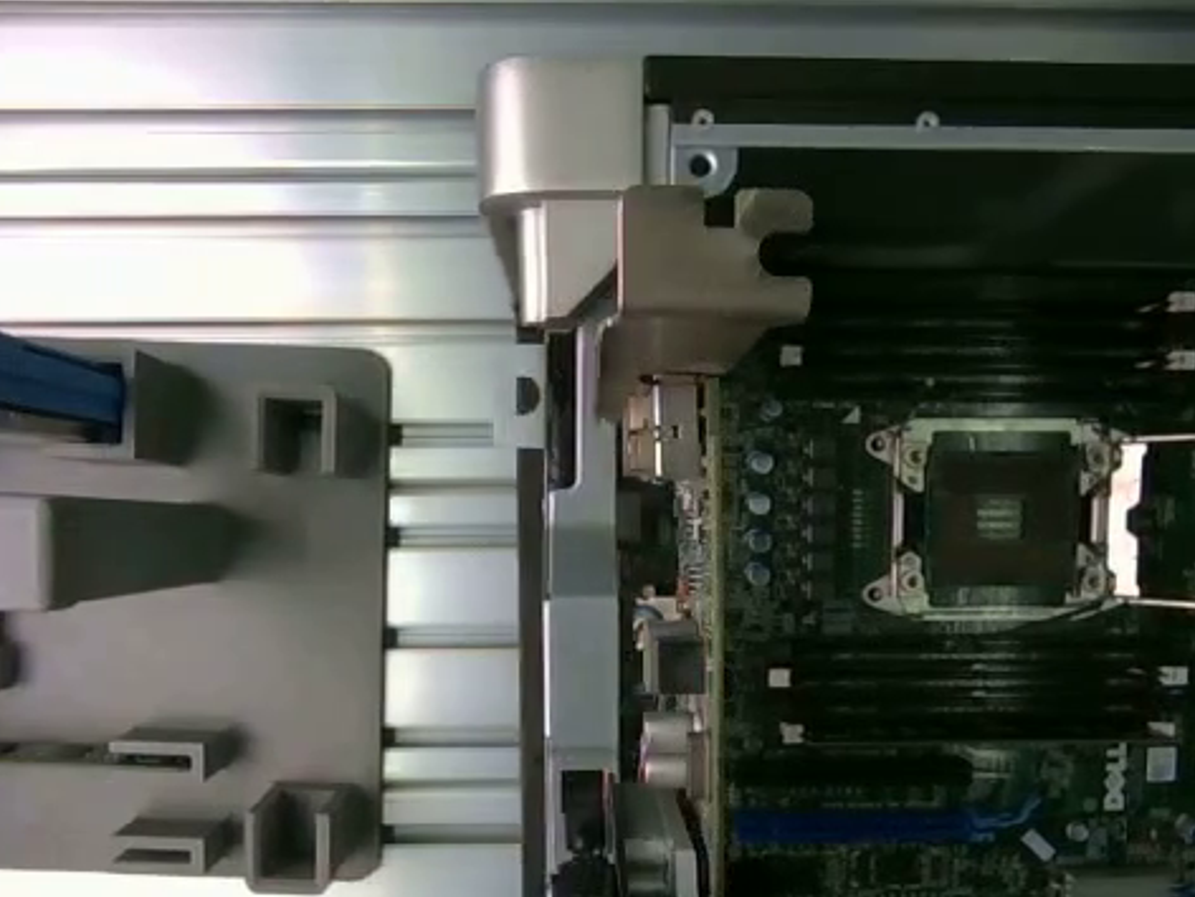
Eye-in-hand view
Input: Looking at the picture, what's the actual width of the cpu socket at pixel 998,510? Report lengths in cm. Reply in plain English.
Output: The physical width of the cpu socket at pixel 998,510 comes out to 8.0 cm.
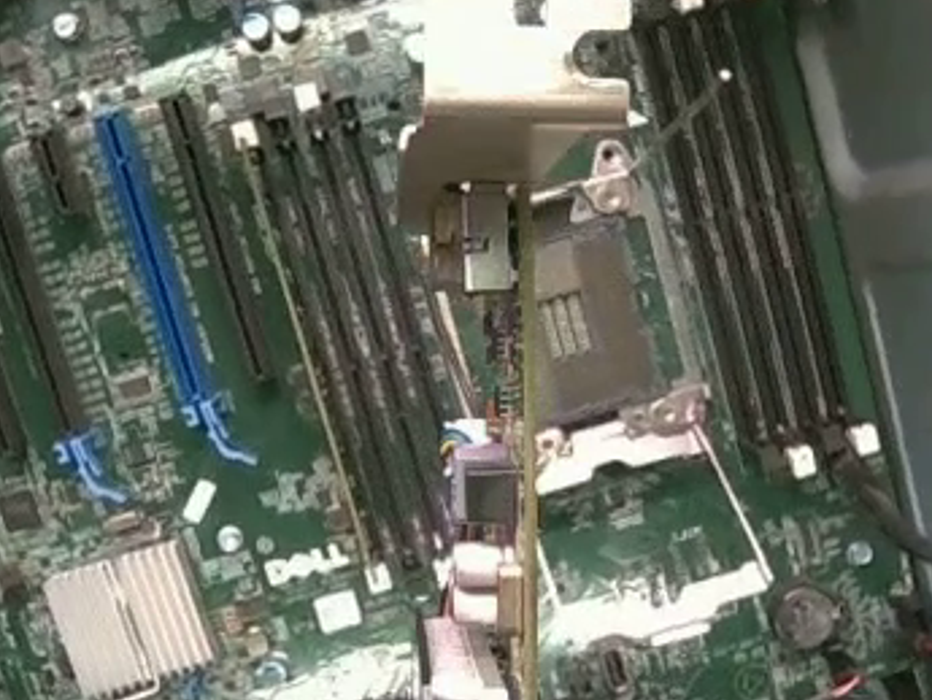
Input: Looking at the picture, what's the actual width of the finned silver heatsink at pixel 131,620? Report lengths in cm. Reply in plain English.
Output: The physical width of the finned silver heatsink at pixel 131,620 comes out to 4.4 cm.
